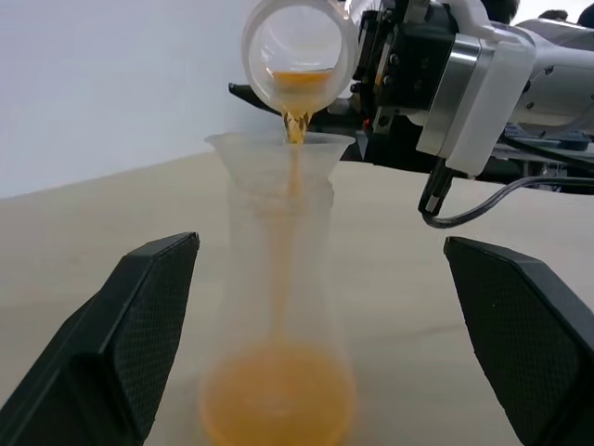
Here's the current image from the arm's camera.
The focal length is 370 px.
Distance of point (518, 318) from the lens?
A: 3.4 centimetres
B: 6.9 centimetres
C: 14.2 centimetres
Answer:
B
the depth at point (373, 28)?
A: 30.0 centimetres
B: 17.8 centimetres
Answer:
B
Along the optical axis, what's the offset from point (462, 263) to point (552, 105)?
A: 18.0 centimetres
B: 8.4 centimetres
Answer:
B
